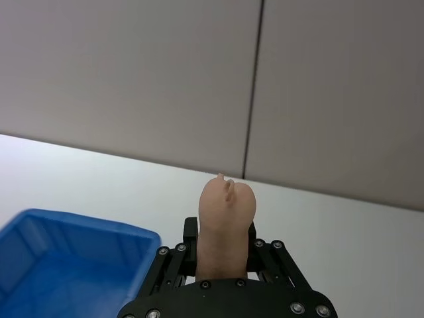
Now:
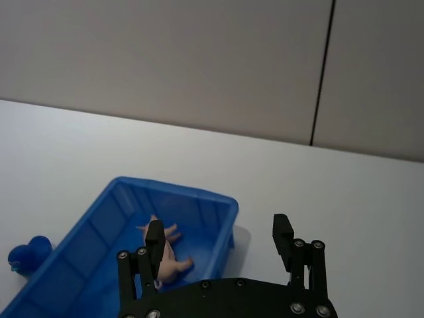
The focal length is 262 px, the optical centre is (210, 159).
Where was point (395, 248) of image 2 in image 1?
[314, 278]
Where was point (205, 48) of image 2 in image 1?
[140, 78]
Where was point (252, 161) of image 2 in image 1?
[185, 192]
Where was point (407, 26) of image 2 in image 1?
[316, 75]
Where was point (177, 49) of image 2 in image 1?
[111, 76]
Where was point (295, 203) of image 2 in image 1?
hidden
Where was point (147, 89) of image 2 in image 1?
[79, 114]
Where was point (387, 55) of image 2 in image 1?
[304, 98]
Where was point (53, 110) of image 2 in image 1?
out of view
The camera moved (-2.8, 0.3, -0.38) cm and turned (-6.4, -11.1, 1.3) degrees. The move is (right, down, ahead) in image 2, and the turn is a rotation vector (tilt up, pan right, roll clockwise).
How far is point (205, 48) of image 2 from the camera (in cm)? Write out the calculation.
Match in image 1: (140, 78)
Lens distortion: small
Without the rotation = (140, 78) rotated by (6.4, 11.1, -1.3) degrees = (188, 49)
Shift in x = 188 - 205 = -17 px
Pixels from centre = 188 - 210 = -22 px
Depth = (focal length × move right - pixels from centre × move ahead) / shift = (262 × (-2.8) - (-22) × (-0.38)) / (-17) = (-733.6 - 8.36) / (-17) = -741.96 / (-17) = 43.6 cm
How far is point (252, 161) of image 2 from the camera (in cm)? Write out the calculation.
Match in image 1: (185, 192)
Lens distortion: small
Without the rotation = (185, 192) rotated by (6.4, 11.1, -1.3) degrees = (236, 162)
Shift in x = 236 - 252 = -16 px
Pixels from centre = 236 - 210 = 26 px
Depth = (focal length × move right - pixels from centre × move ahead) / shift = (262 × (-2.8) - 26 × (-0.38)) / (-16) = (-733.6 - (-9.88)) / (-16) = -723.72 / (-16) = 45.2 cm
